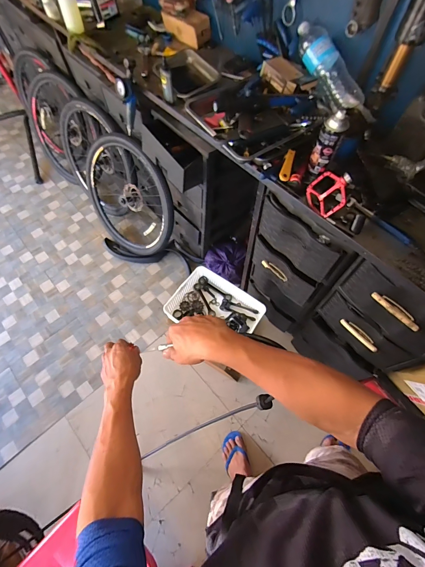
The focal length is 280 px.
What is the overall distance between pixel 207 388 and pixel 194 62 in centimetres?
141.2

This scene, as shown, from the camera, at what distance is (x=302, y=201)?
0.809 m

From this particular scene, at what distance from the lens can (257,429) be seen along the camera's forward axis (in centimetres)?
133.2

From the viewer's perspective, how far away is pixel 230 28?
1.108 m

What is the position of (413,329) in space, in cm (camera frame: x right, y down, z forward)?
(54.7, 12.6, 76.9)

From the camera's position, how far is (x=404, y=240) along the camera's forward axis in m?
0.745

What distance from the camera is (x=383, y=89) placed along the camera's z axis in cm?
61.0

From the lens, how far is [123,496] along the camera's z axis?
383 millimetres

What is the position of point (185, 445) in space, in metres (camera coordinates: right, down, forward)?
(-0.127, 0.750, 1.308)

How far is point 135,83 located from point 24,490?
1.778 meters

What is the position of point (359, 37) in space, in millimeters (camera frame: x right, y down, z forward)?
(416, -694, 799)

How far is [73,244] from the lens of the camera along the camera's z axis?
182.7 centimetres

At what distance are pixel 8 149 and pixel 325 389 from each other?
2.836 m

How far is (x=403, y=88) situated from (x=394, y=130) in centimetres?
10.8

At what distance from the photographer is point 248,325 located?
112.0 centimetres

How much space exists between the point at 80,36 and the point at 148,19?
0.327 meters

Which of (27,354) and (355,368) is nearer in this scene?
(355,368)

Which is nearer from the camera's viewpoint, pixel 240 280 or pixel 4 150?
pixel 240 280

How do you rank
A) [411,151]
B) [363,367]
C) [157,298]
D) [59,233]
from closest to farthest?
[411,151] < [363,367] < [157,298] < [59,233]

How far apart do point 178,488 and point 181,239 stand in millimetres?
1284

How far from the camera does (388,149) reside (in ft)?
2.990

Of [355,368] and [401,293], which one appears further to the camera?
[355,368]

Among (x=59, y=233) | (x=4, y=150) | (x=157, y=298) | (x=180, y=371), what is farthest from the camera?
(x=4, y=150)
